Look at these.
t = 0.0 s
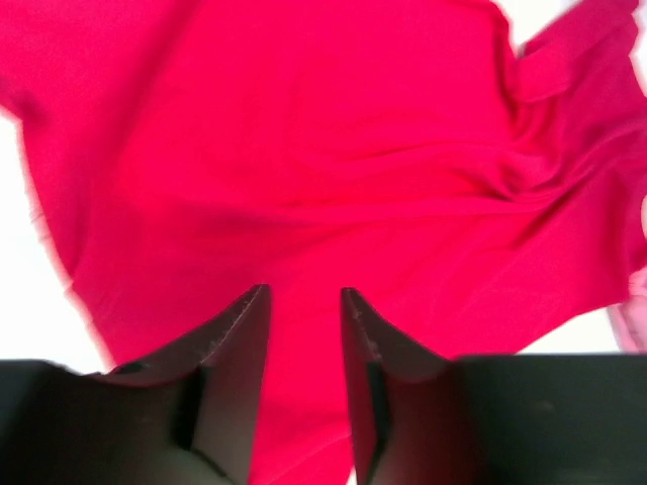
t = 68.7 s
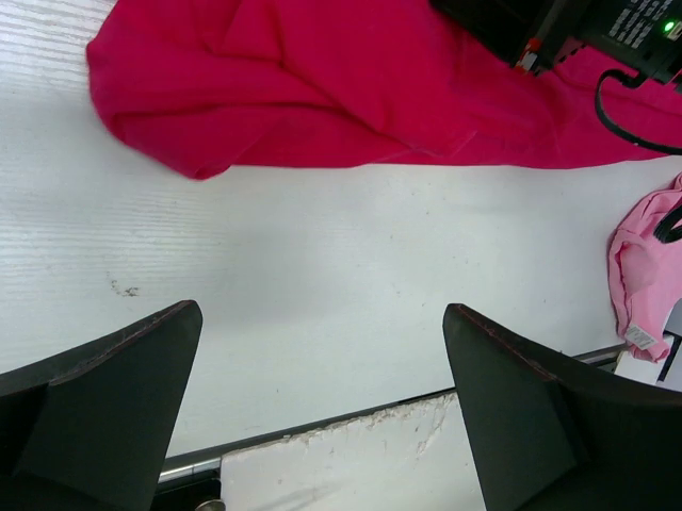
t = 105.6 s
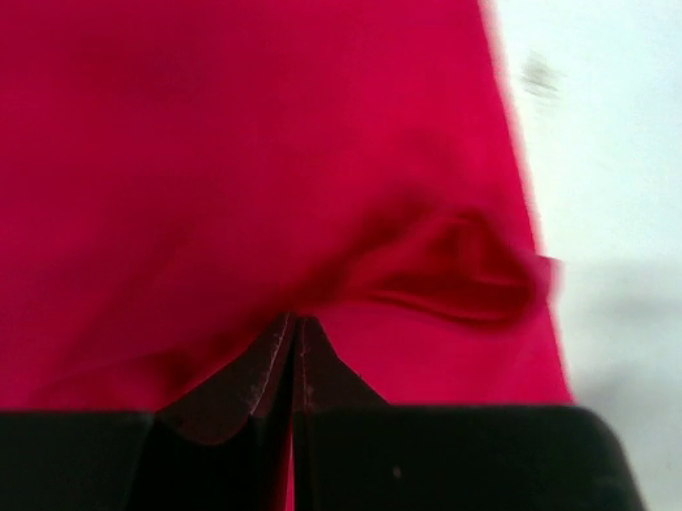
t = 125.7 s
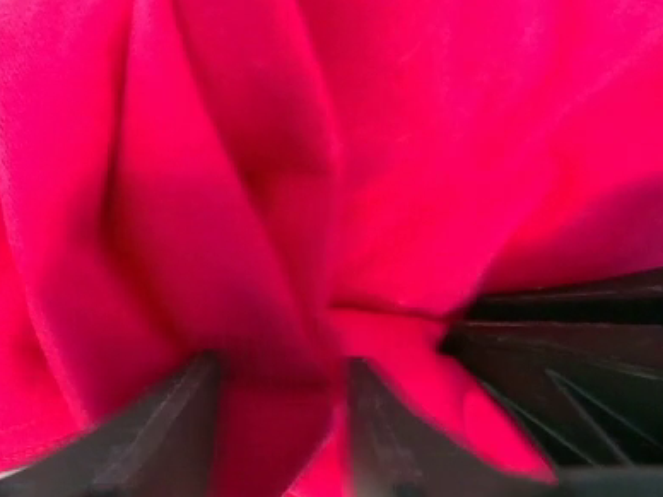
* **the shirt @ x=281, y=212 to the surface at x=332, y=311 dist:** 3.7 centimeters
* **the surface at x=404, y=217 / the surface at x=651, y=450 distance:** 8.1 centimeters
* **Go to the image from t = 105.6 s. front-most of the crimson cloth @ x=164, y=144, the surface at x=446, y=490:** the surface at x=446, y=490
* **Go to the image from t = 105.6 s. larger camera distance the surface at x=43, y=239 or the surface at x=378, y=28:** the surface at x=378, y=28
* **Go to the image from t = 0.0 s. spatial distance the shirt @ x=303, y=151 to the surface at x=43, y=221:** 15.8 centimeters
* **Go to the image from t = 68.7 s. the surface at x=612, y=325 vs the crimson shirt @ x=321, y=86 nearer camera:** the crimson shirt @ x=321, y=86
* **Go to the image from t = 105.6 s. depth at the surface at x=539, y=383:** 22.6 centimeters
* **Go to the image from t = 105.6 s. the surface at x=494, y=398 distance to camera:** 21.7 centimeters
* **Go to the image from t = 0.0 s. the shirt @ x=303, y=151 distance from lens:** 26.6 centimeters
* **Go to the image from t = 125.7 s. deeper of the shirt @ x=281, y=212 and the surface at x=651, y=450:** the surface at x=651, y=450
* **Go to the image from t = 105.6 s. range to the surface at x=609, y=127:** 22.4 centimeters
